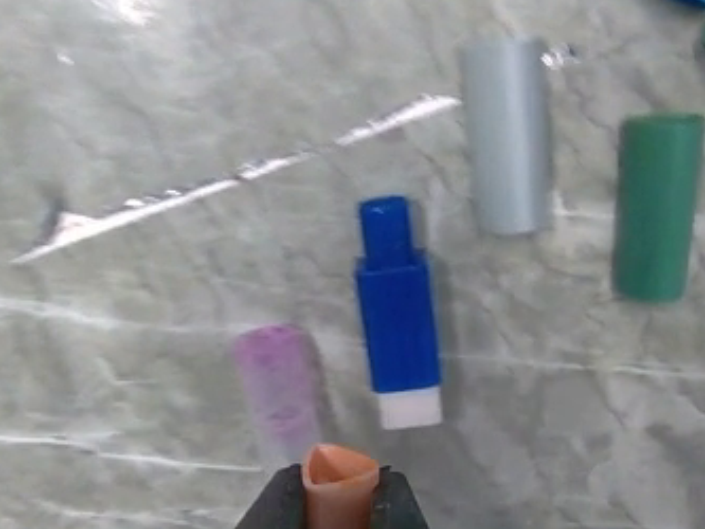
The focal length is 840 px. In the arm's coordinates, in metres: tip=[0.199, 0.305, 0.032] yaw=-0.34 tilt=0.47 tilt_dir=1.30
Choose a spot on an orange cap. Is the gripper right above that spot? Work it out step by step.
Orange cap: at (337, 475)
Spot straight below the gripper: (346, 442)
Offset right in the picture ≈ 0.000 m
Offset up in the picture ≈ 0.008 m (measured parallel to the ground, though from here the point appears below the landing spot)
Picture right, in the arm's axes = (cos(yaw), sin(yaw)) = (cos(-0.34), sin(-0.34)) = (0.943, -0.333)
Picture up, in the arm's axes = (-sin(yaw), cos(yaw)) = (0.333, 0.943)
Move = offset right × picture right + offset up × picture up = 0.000 × (0.943, -0.333) + 0.008 × (0.333, 0.943) = (0.003, 0.008) m
Target = tip + move = (0.199, 0.305) + (0.003, 0.008) = (0.202, 0.313) m
Length of the move = √(0.003² + 0.008²) = 0.009 m
Lined up (within 0.02 m)? 0.009 < 0.02, so yes
